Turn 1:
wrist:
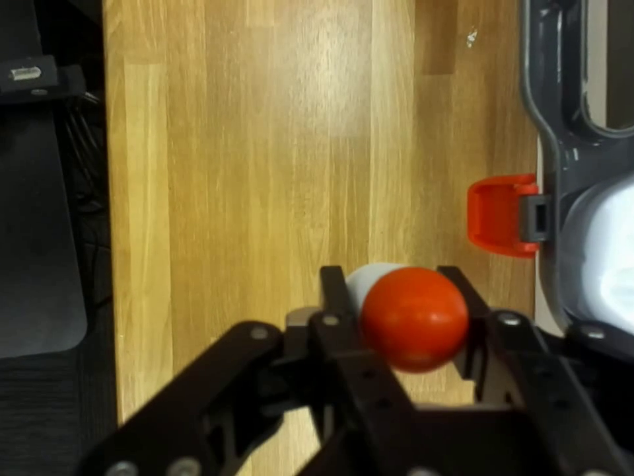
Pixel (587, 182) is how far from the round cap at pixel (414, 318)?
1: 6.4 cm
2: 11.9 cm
2
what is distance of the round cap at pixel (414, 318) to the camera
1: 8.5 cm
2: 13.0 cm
2
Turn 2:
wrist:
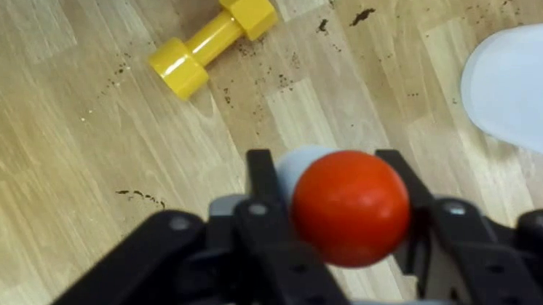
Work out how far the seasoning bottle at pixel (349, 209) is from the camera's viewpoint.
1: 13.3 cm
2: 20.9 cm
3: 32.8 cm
1
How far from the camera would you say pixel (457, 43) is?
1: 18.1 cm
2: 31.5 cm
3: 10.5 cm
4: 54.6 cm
2
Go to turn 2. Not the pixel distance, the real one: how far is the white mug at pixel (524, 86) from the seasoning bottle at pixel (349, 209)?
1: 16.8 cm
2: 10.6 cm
1
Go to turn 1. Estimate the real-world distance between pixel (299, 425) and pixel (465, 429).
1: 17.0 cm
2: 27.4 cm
2
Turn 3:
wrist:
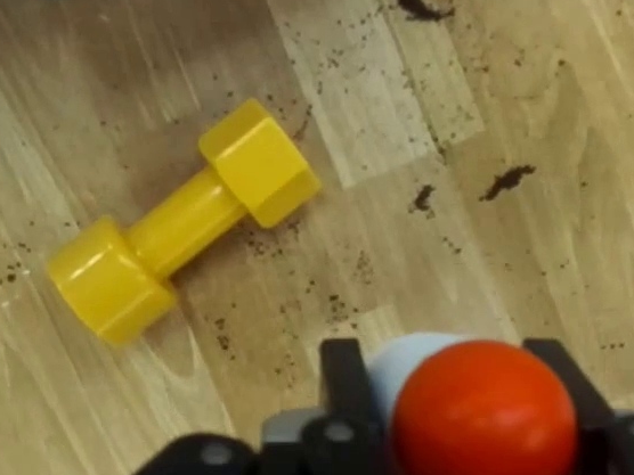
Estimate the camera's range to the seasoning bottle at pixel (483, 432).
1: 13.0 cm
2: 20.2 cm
1
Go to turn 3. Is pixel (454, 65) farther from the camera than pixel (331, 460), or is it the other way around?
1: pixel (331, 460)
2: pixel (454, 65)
2
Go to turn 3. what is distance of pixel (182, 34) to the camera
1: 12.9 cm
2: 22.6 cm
2
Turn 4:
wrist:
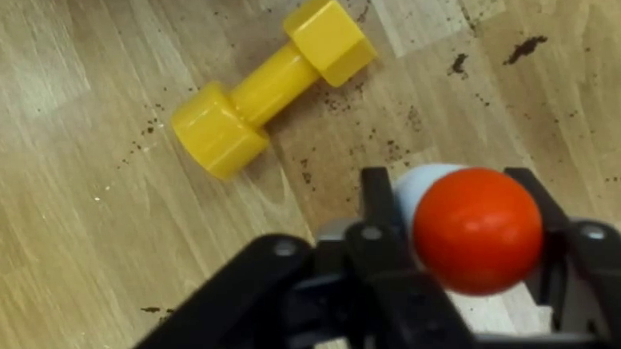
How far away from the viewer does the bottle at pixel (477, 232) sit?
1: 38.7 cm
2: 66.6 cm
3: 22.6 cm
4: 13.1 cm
4
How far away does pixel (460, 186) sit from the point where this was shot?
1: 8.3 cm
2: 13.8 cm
2
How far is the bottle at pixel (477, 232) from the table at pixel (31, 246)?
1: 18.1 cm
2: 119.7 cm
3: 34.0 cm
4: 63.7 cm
1
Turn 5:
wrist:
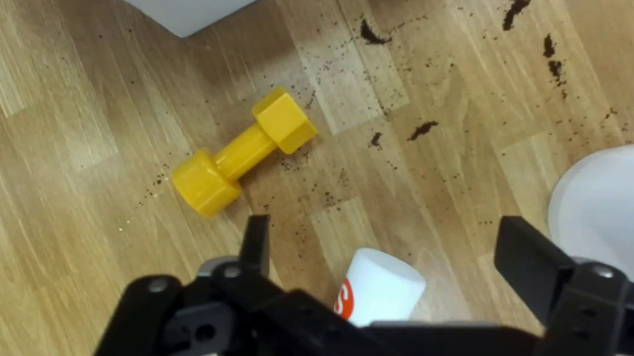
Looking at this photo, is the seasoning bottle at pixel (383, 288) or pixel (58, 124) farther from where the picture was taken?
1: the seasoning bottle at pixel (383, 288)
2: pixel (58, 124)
2
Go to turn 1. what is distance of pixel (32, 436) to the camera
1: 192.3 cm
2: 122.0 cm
2
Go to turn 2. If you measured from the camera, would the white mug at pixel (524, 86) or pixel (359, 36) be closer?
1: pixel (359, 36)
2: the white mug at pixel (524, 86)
2
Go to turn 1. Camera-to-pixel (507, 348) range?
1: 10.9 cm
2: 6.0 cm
1
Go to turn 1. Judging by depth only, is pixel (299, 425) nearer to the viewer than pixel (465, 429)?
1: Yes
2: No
2
